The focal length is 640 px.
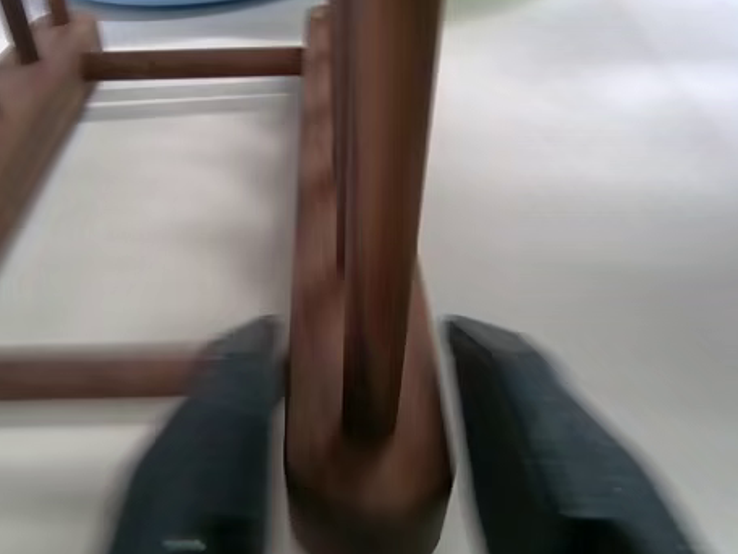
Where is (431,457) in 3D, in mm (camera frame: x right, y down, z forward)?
(8, 24, 86)

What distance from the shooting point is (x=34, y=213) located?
17.5cm

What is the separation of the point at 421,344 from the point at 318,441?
0.080 ft

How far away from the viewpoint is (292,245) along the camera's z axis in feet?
0.559

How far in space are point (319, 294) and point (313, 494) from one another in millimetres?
37

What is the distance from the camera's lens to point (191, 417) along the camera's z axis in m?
0.071

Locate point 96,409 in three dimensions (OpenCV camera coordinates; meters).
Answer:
(-0.048, 0.023, 0.107)

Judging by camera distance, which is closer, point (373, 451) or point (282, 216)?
point (373, 451)

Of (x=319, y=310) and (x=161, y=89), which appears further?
(x=161, y=89)

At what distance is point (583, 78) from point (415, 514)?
219mm

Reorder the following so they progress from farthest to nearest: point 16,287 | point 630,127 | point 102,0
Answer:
point 102,0
point 630,127
point 16,287

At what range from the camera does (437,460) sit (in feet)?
0.281

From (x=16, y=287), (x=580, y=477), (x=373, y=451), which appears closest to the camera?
(x=580, y=477)

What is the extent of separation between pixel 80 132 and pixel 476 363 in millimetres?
167

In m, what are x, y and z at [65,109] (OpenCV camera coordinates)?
(-0.093, -0.052, 0.189)

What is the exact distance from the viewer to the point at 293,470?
0.086 m

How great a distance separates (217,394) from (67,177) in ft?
0.471

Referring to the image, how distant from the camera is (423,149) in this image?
64 millimetres

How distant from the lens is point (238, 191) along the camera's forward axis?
0.188 metres

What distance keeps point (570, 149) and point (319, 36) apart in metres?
0.089

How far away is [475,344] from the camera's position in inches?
3.53

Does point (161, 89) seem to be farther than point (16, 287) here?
Yes

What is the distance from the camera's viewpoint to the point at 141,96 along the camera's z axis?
221mm
